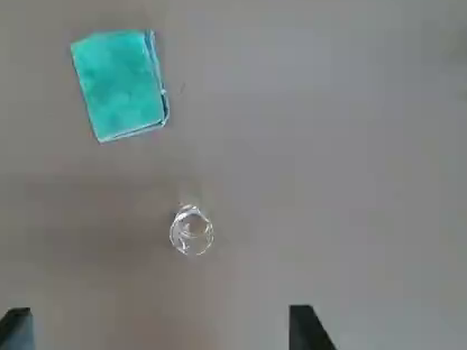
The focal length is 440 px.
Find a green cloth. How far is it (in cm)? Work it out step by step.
Pixel: (116, 64)
Edge pixels: (110, 32), (134, 134)
Size in the image = √((134 - 110)² + (134 - 32)²) = 105 px
Physical size ≈ 14.7 cm
Distance = focal length × physical size / size in the image = 440 × 14.7 / 105 = 61.6 cm
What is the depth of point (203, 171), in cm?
65.0
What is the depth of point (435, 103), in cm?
63.0
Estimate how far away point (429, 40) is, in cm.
62.0
